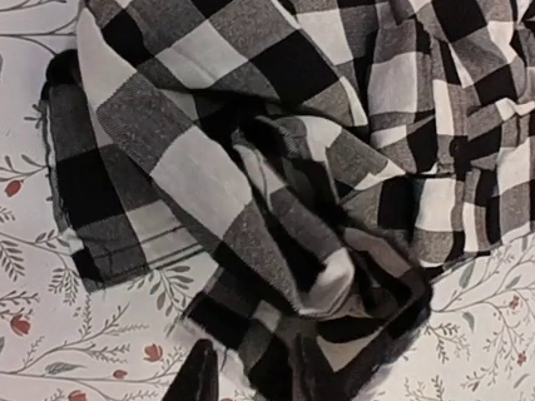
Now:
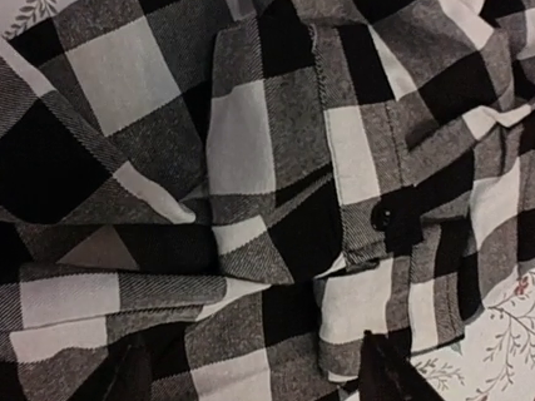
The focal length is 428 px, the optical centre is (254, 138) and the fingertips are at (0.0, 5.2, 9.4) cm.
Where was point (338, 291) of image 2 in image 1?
[431, 188]
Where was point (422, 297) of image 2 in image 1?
[469, 214]
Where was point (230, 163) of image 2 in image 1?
[390, 96]
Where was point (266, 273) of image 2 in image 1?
[404, 161]
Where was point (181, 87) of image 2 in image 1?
[353, 55]
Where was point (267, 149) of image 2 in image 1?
[414, 88]
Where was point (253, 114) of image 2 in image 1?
[408, 70]
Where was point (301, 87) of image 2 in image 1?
[426, 63]
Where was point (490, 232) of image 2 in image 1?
[509, 188]
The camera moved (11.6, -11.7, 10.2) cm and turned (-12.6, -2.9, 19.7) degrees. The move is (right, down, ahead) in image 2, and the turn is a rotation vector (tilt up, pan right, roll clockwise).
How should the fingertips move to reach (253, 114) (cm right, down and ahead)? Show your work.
Match in image 1: (408, 70)
Lens distortion: too large to triangulate
Depth ≈ 15.0 cm
Right of the camera = (x - centre x) * depth / focal length = (253 - 254) * 15.0 / 428 = 0.0 cm
Down from the camera = (y - centre y) * depth / focal length = (114 - 138) * 15.0 / 428 = -0.8 cm
Offset = (right, down, depth) - fingertips = (0.0, -0.8, 15.0) - (0.0, 5.2, 9.4) = (0.0, -6.0, 5.6) cm
Between the fingers? no
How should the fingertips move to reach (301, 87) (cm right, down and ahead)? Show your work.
Match in image 1: (426, 63)
Lens distortion: too large to triangulate
Depth ≈ 16.1 cm
Right of the camera = (x - centre x) * depth / focal length = (301 - 254) * 16.1 / 428 = 1.8 cm
Down from the camera = (y - centre y) * depth / focal length = (87 - 138) * 16.1 / 428 = -1.9 cm
Offset = (right, down, depth) - fingertips = (1.8, -1.9, 16.1) - (0.0, 5.2, 9.4) = (1.8, -7.1, 6.7) cm
Between the fingers? no
